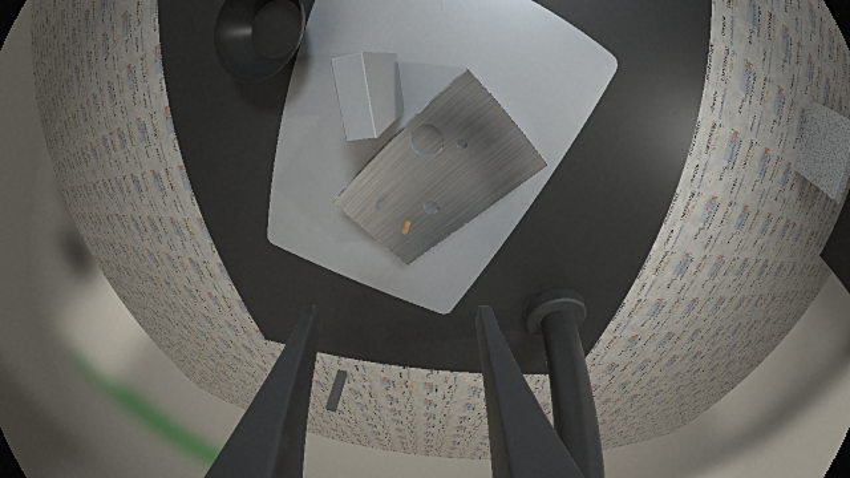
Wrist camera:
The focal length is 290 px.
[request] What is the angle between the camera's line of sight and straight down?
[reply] 36°.
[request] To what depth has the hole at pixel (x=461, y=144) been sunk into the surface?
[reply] 0.7 cm.
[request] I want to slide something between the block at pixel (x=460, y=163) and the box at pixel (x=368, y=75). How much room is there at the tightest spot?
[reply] 0.9 cm.
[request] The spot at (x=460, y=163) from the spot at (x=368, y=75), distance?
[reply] 10.4 cm.
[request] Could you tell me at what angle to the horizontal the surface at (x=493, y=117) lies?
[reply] 0°.
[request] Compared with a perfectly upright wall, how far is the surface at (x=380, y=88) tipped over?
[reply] 0°.
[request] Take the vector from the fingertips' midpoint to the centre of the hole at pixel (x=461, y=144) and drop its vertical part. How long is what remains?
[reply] 3.9 cm.
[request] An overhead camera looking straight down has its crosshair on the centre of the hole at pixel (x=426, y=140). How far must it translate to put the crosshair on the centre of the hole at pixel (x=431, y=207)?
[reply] 6.2 cm.
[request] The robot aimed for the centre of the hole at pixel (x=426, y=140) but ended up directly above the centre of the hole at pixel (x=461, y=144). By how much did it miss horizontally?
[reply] 2.8 cm.
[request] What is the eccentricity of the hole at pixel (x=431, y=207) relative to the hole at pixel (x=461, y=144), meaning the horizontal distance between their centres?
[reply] 6.4 cm.
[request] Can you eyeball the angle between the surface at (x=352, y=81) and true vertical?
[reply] 90°.
